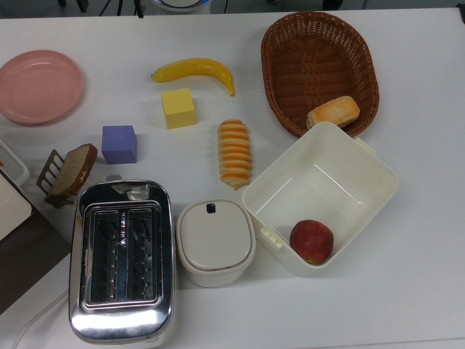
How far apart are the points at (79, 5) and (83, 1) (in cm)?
0.9
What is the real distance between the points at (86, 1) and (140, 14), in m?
0.091
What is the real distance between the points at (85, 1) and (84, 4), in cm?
1.0
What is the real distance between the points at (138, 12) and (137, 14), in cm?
0.5
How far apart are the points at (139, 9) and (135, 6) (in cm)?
1.0
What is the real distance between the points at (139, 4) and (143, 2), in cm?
0.6
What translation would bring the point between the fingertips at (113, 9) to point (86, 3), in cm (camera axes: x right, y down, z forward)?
-4.1, -1.1, 0.0
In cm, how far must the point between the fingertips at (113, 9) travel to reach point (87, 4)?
4.3
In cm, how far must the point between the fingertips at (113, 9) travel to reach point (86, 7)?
4.3
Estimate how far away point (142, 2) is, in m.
0.640
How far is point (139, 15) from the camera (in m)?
0.661
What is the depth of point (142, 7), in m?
0.650
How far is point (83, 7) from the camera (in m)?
0.667
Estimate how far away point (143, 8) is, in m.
0.651
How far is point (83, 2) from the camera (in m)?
0.662
